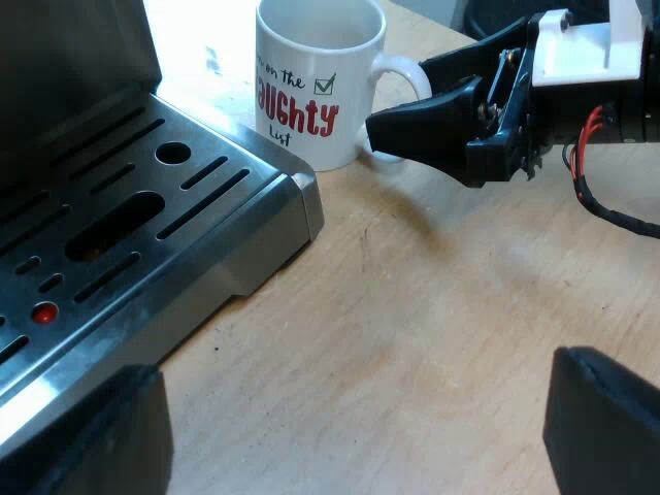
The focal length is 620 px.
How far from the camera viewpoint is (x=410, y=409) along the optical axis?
325 mm

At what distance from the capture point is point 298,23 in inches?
16.54

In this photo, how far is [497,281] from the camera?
1.273 feet

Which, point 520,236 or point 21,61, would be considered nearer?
point 21,61

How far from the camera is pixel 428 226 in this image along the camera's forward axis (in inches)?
16.18

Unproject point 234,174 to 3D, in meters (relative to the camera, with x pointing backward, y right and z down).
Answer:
(-0.338, -0.056, -0.048)

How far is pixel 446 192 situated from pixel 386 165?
47mm

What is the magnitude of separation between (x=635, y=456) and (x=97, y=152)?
31.3 cm

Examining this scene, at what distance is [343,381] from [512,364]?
9.6 centimetres

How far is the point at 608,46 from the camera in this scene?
0.980 feet

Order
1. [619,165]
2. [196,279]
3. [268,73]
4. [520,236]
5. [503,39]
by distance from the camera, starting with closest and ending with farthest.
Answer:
[196,279]
[503,39]
[268,73]
[520,236]
[619,165]

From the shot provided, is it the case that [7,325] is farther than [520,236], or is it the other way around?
[520,236]

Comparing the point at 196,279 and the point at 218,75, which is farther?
the point at 218,75

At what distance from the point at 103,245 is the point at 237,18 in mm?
314

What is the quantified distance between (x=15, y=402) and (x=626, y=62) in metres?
0.30

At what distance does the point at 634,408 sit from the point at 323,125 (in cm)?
33.0

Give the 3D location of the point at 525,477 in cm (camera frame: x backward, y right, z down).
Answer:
(-30.9, 9.2, 10.5)

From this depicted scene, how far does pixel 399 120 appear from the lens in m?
0.34

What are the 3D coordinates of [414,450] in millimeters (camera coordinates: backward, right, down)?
(-311, 37, 93)

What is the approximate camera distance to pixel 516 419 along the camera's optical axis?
32.9cm

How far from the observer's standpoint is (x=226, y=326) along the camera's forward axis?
34.4cm

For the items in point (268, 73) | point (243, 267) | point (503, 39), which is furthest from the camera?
point (268, 73)

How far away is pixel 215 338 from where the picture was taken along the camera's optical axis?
1.108ft
